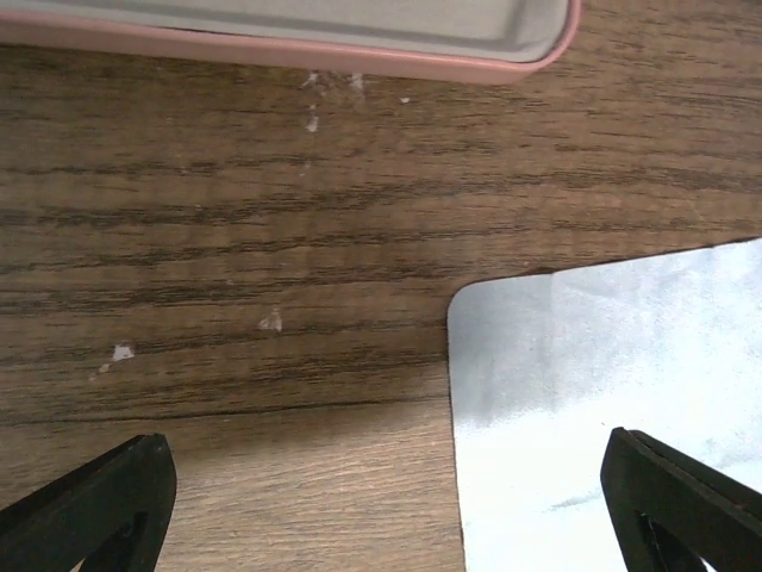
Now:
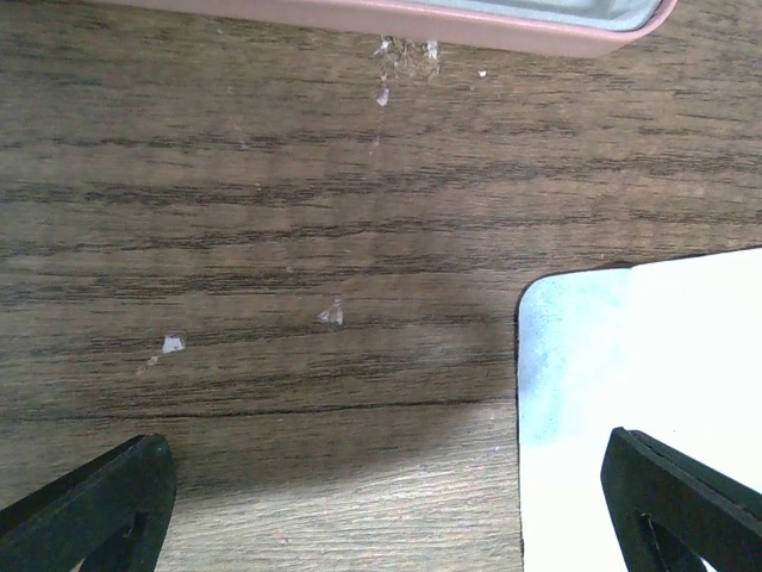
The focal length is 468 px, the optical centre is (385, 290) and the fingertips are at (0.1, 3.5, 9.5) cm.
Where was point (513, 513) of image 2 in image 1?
[452, 503]
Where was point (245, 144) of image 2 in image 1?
[186, 170]
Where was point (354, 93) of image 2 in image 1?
[285, 121]
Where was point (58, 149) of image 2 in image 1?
[12, 177]
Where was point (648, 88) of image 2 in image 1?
[562, 110]
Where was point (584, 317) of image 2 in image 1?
[510, 320]
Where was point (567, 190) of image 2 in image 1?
[489, 203]
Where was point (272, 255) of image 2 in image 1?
[213, 269]
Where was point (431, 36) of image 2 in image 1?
[353, 69]
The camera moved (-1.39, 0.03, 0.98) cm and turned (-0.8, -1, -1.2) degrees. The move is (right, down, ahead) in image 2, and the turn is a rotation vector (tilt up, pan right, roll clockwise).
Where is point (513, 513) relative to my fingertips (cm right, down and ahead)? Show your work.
Match in image 1: (452, 503)
Lens distortion: small
With the camera's turn undone = (452, 503) rotated by (0.8, 1, 1.2) degrees = (456, 497)
Disparity in x = 456 - 513 = -57 px
Pixels from centre = 456 - 385 = 71 px
Depth = (focal length × move right - pixels from centre × move ahead) / disparity = (468 × (-1.39) - 71 × 0.98) / (-57) = (-650.52 - 69.58) / (-57) = -720.1 / (-57) = 12.6 cm
Right of the camera = (x - centre x) × depth / focal length = (513 - 385) × 12.6 / 468 = 3.4 cm
Down from the camera = (y - centre y) × depth / focal length = (513 - 290) × 12.6 / 468 = 6.0 cm
Offset = (right, down, depth) - fingertips = (3.4, 6.0, 12.6) - (0.1, 3.5, 9.5) = (3.3, 2.5, 3.1) cm
Between the fingers? no
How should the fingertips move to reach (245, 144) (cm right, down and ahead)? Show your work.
Match in image 1: (186, 170)
Lens distortion: small
With the camera's turn undone = (186, 170) rotated by (0.8, 1, 1.2) degrees = (197, 160)
Disparity in x = 197 - 245 = -48 px
Pixels from centre = 197 - 385 = -188 px
Depth = (focal length × move right - pixels from centre × move ahead) / disparity = (468 × (-1.39) - (-188) × 0.98) / (-48) = (-650.52 - (-184.24)) / (-48) = -466.28 / (-48) = 9.7 cm
Right of the camera = (x - centre x) × depth / focal length = (245 - 385) × 9.7 / 468 = -2.9 cm
Down from the camera = (y - centre y) × depth / focal length = (144 - 290) × 9.7 / 468 = -3.0 cm
Offset = (right, down, depth) - fingertips = (-2.9, -3.0, 9.7) - (0.1, 3.5, 9.5) = (-3.0, -6.5, 0.2) cm
Between the fingers? no
